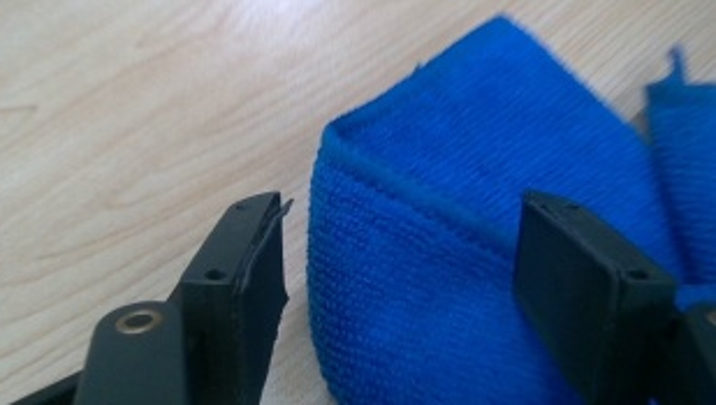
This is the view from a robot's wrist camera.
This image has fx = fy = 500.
In this picture, how far from the camera is pixel 297,26? Round it. Tell me briefly. -> Depth: 17 centimeters.
In this picture, how far from the camera is pixel 66,61? Round it. Tell me briefly. -> Depth: 17 centimeters.
In this picture, how far from the camera is pixel 538,47? Round it. Tell me briefly. -> Depth: 16 centimeters.
